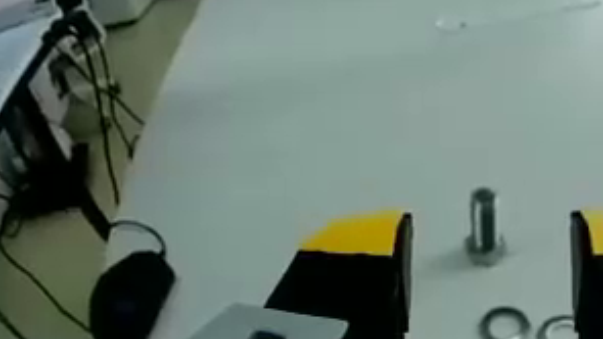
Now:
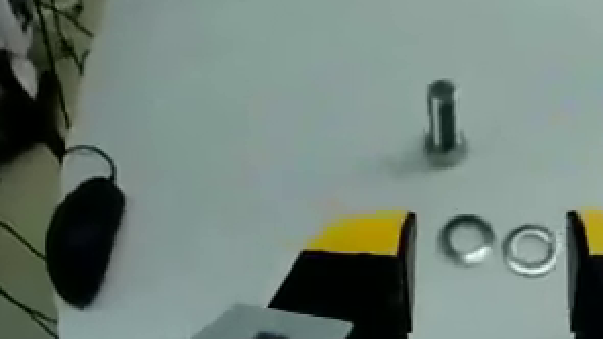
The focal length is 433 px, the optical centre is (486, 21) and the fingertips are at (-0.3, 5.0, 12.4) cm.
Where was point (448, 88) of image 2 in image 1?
[489, 196]
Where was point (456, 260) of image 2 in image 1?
out of view
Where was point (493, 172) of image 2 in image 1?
[530, 269]
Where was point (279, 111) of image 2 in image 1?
[328, 212]
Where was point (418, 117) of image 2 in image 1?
[461, 222]
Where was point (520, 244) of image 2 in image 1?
[554, 332]
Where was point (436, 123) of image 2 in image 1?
[477, 226]
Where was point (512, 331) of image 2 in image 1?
out of view
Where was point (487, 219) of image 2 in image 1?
[523, 310]
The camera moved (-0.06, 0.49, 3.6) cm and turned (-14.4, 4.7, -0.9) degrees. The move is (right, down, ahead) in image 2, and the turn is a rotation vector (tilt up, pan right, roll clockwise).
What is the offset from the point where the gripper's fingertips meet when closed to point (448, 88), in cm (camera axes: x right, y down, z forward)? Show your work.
Same point in image 1: (489, 196)
Lens distortion: small
Corrected for the turn = (489, 196) rotated by (14.4, -4.7, 0.9) degrees = (452, 79)
Disparity in y = 79 - 88 = -9 px, too small to triangulate
Depth by eye: about 26.9 cm
Right of the camera = (x - centre x) * depth / focal length = (448 - 486) * 26.9 / 433 = -2.4 cm
Down from the camera = (y - centre y) * depth / focal length = (88 - 21) * 26.9 / 433 = 4.2 cm
From the fingertips = (right, down, depth) - fingertips = (-2.4, 4.2, 26.9) - (-0.3, 5.0, 12.4) = (-2.1, -0.8, 14.5) cm
Is that point where the fingertips would close? no
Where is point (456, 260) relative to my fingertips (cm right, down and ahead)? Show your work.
Same point in image 1: out of view, so can't triangulate
Depth by eye: about 24.2 cm
Right of the camera: about -1.9 cm
Down from the camera: about 15.0 cm
From the fingertips = (right, down, depth) - fingertips = (-1.9, 15.0, 24.2) - (-0.3, 5.0, 12.4) = (-1.6, 10.0, 11.8) cm
Is that point where the fingertips would close? no
